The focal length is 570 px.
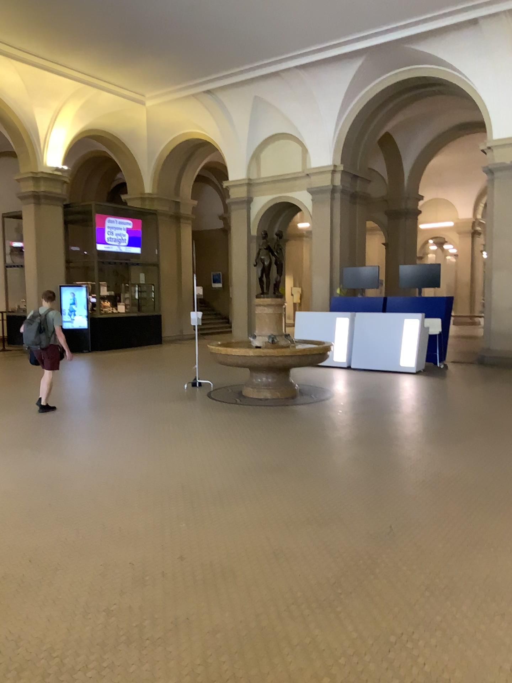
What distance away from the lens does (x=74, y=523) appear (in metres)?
3.85

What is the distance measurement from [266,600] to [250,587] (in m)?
0.16

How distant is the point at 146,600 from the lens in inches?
114

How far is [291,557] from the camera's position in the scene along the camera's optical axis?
3.36m

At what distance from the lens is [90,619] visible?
274 centimetres

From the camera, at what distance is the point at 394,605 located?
2.84m

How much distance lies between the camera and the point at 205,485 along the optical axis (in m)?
4.54

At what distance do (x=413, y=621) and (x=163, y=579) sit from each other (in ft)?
4.36

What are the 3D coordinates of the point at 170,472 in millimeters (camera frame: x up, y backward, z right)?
(-1180, -4836, -719)

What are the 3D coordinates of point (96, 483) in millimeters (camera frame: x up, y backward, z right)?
(-1205, -4586, -1287)

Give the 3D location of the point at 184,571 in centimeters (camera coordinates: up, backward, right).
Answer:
(-134, -320, -40)

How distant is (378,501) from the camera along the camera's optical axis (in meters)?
4.19

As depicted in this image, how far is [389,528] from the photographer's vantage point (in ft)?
12.3

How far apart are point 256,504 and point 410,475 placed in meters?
1.39

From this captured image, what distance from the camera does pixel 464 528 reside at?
3.71 metres
